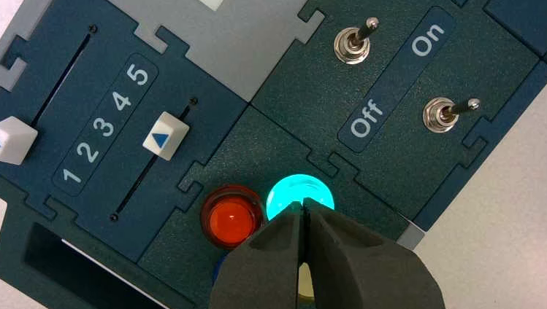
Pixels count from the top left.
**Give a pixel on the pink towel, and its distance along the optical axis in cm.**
I can't tell, because I don't see any pink towel.

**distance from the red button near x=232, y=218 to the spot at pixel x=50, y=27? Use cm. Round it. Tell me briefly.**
The distance is about 12 cm.

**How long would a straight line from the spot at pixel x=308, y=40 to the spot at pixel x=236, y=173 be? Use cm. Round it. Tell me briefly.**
roughly 7 cm

